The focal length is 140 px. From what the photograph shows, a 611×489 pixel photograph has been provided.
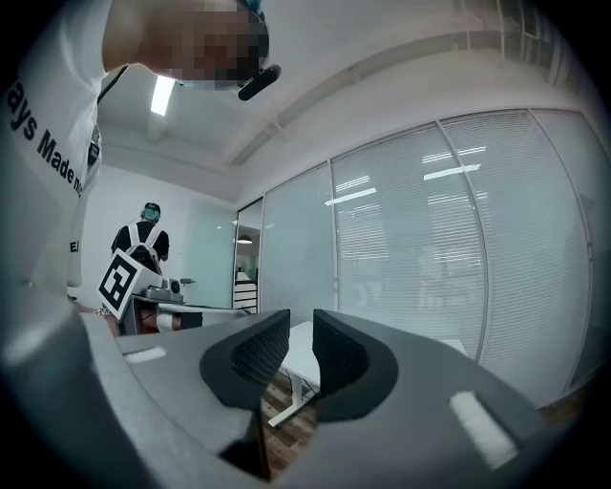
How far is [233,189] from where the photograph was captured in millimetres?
3264

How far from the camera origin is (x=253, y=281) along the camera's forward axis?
3298 mm

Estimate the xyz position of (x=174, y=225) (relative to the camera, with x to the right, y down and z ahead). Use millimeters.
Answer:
(-2613, -324, 2258)

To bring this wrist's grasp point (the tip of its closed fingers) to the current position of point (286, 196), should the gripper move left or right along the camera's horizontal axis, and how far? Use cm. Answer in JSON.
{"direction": "left", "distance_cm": 29.9}

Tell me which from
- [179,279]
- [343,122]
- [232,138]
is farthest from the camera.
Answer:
[232,138]

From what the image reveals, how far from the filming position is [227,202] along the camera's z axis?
312.5cm

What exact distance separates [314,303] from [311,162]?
75.21 inches

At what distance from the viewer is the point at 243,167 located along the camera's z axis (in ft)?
11.025

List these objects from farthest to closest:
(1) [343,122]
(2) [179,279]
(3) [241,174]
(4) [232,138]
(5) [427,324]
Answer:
1. (3) [241,174]
2. (4) [232,138]
3. (2) [179,279]
4. (1) [343,122]
5. (5) [427,324]

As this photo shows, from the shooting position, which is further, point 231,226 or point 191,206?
point 231,226

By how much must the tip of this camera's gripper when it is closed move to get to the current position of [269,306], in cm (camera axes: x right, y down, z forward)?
(-57.2, 95.7, 202.7)

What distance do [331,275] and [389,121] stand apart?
1.944m

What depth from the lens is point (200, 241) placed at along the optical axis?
263.3 cm

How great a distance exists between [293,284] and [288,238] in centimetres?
64.7

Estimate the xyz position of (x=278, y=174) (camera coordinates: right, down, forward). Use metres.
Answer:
(-0.494, -1.198, 2.380)

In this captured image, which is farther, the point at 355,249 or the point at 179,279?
the point at 179,279

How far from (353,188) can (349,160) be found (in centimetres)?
40.2

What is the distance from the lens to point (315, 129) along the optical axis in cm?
198.1

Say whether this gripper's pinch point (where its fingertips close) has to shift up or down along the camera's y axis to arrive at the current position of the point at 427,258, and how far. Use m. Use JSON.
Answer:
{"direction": "down", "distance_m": 0.086}

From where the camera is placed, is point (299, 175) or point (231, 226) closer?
point (299, 175)

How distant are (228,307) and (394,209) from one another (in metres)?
3.575

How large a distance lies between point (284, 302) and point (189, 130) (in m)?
4.074

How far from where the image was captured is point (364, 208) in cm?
146.4

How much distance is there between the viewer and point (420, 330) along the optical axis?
3.136 feet

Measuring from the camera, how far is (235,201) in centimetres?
328.4

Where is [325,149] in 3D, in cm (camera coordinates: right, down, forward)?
(26.3, -130.5, 181.7)

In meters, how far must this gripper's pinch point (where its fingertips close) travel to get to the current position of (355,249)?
1.464
